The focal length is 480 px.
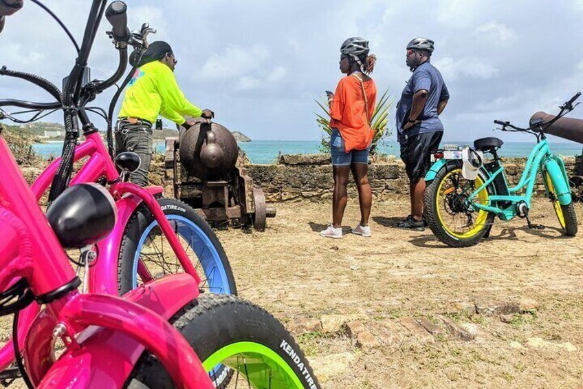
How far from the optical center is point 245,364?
1.12 metres

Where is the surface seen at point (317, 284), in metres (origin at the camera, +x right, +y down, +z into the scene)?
(0.18, 0.60, 3.26)

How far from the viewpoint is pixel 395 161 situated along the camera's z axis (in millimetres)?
8016

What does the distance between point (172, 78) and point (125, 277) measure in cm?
287

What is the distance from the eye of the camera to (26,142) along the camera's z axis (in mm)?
8273

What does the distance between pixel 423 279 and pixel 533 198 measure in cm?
508

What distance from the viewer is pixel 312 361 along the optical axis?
6.91 feet

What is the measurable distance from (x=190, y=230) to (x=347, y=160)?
9.19 ft

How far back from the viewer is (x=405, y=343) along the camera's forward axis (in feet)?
7.41

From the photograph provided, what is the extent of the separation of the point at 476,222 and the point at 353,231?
1.23 m

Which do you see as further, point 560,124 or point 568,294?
point 560,124

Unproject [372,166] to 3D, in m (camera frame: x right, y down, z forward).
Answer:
(1.25, -0.42, 7.42)

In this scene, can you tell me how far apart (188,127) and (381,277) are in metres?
2.89

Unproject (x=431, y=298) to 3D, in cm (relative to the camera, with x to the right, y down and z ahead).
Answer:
(84, 62, 287)

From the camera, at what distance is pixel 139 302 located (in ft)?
3.18

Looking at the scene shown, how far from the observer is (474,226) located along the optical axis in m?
4.51

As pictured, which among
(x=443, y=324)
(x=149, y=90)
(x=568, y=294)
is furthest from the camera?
(x=149, y=90)

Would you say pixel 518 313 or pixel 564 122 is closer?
pixel 518 313

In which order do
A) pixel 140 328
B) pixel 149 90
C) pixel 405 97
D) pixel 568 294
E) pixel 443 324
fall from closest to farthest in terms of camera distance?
pixel 140 328
pixel 443 324
pixel 568 294
pixel 149 90
pixel 405 97

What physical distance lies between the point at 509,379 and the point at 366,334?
0.63 meters

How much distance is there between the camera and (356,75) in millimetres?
4645

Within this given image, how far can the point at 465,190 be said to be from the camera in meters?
4.50

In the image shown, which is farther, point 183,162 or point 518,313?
point 183,162
